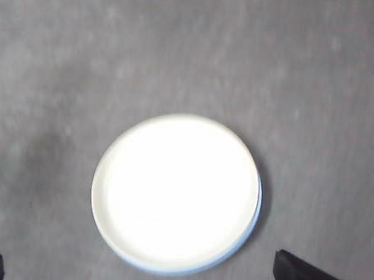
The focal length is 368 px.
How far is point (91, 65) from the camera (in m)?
0.652
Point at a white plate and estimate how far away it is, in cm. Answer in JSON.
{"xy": [174, 191], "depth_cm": 47.4}
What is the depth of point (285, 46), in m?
0.542
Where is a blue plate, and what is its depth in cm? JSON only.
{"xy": [246, 233], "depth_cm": 40.4}
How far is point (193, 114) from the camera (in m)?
0.532
